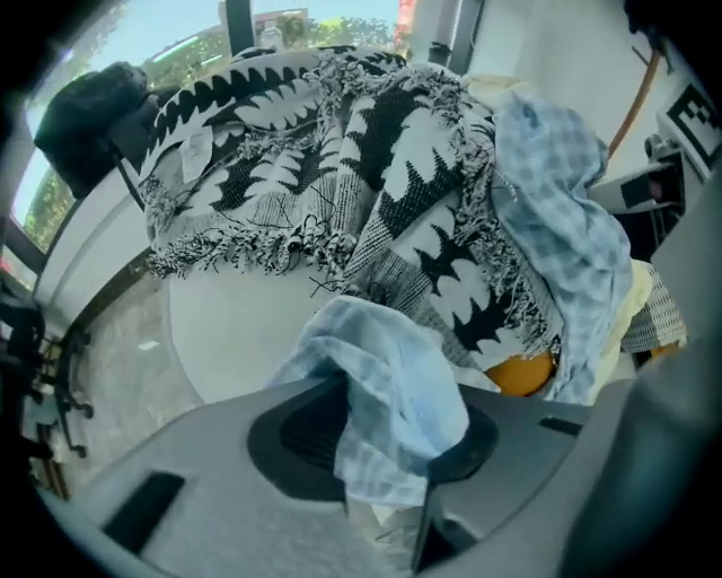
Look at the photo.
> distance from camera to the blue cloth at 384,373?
It's about 83 mm away.
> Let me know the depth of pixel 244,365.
Pixel 244,365 sits about 76 mm away.
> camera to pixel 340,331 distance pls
Close to 95 mm.
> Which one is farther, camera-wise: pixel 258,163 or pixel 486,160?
That's pixel 258,163.
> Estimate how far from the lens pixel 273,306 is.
Approximately 82 mm.
